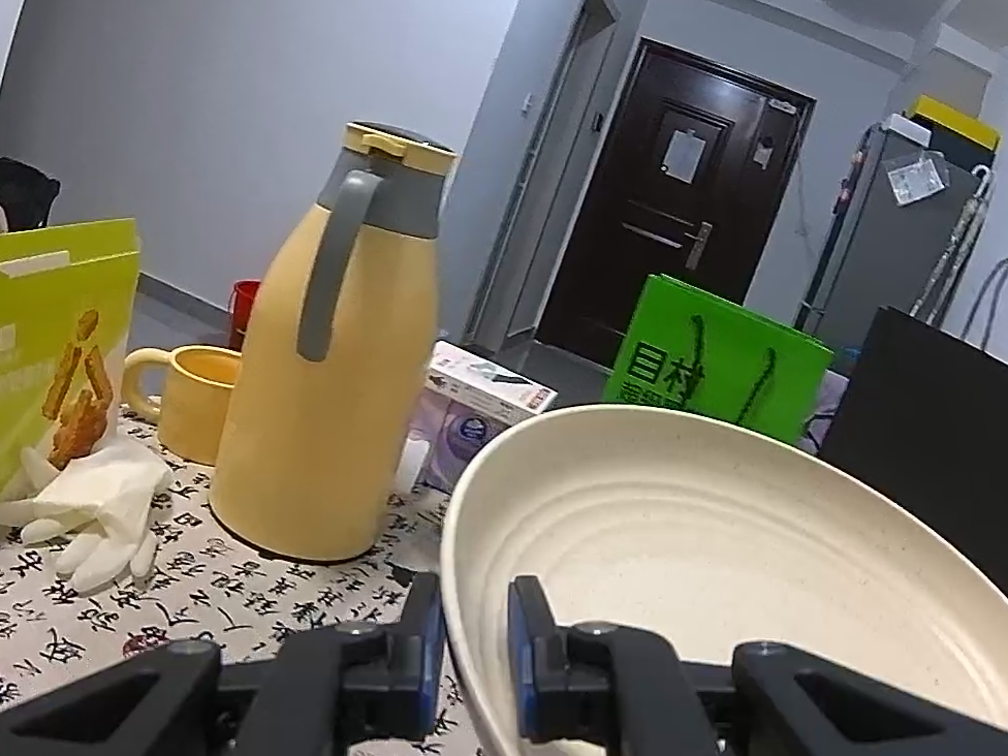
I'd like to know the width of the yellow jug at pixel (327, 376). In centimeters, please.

Probably around 13.6cm.

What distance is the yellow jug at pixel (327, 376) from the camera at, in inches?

Estimated at 21.1in.

